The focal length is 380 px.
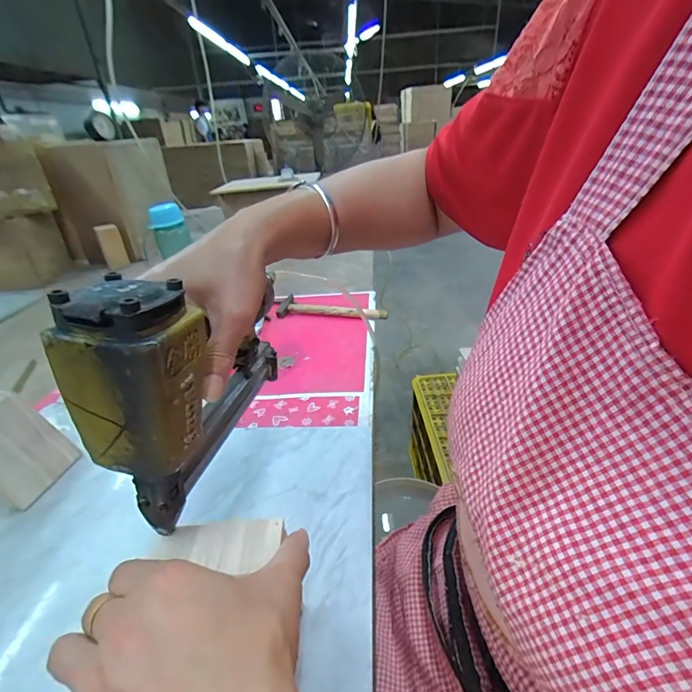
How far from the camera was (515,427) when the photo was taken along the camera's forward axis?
178 millimetres

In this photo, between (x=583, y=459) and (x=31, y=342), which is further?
(x=31, y=342)

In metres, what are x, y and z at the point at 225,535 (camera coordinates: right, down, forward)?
(-0.082, 0.128, 0.259)

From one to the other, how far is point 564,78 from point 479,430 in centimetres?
19.6

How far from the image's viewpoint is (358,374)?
63.3 centimetres

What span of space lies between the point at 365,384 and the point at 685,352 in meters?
0.484

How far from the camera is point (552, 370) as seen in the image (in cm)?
17.1

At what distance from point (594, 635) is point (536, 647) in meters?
0.028

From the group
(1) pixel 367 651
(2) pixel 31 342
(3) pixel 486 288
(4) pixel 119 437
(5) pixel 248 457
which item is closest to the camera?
(4) pixel 119 437

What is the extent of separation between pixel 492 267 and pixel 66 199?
7.573 ft

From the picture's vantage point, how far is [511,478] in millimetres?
173

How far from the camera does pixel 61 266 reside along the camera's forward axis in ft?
4.093

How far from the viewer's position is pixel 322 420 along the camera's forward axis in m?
0.546

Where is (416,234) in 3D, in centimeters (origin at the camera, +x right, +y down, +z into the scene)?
(7.0, -11.1, 38.1)

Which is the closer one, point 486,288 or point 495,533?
point 495,533

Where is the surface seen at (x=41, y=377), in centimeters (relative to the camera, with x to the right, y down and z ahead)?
(-59.0, 6.0, 74.3)

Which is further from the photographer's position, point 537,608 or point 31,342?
point 31,342

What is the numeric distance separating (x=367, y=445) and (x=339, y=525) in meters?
0.115

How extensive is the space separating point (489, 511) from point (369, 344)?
546 mm

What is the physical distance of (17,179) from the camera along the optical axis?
1.085 meters

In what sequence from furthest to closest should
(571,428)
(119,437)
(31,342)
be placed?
(31,342), (119,437), (571,428)

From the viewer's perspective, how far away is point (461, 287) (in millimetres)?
2456

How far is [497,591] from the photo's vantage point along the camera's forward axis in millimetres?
168
